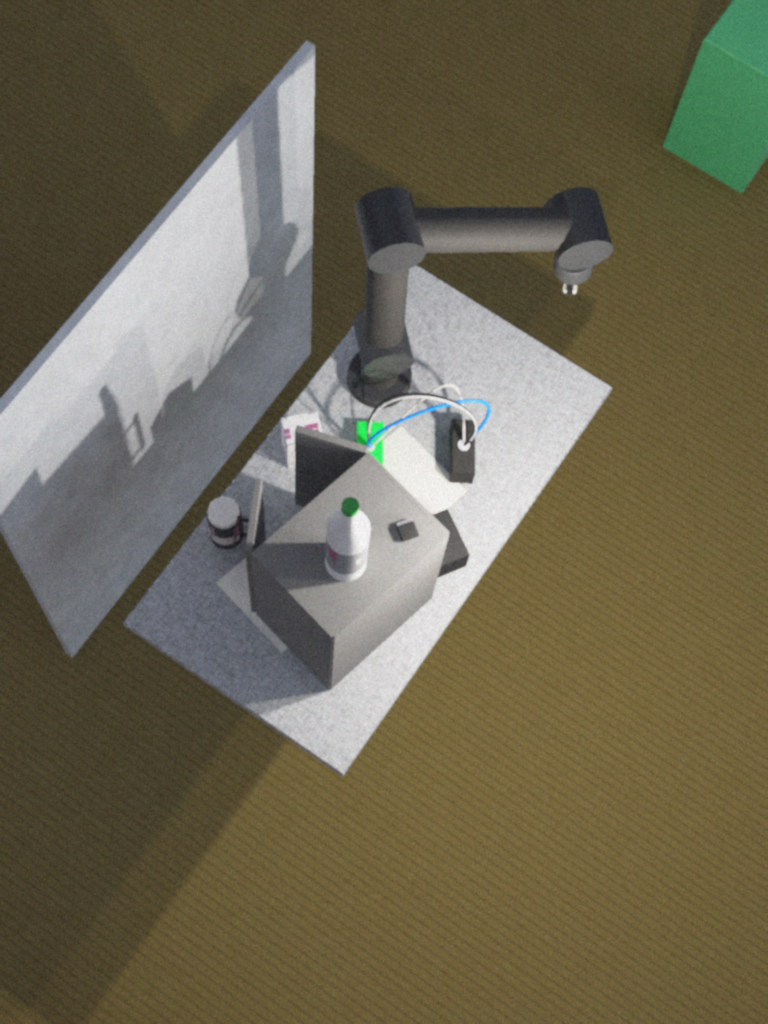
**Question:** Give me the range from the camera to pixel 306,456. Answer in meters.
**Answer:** The depth is 3.12 m.

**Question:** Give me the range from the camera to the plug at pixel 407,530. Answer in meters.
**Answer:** The depth is 2.95 m.

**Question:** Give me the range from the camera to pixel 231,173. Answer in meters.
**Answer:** The depth is 3.14 m.

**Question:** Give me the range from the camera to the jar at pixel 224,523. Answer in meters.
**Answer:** The depth is 3.23 m.

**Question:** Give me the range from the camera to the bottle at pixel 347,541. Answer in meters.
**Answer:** The depth is 2.73 m.

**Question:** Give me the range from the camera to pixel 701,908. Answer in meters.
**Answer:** The depth is 3.97 m.

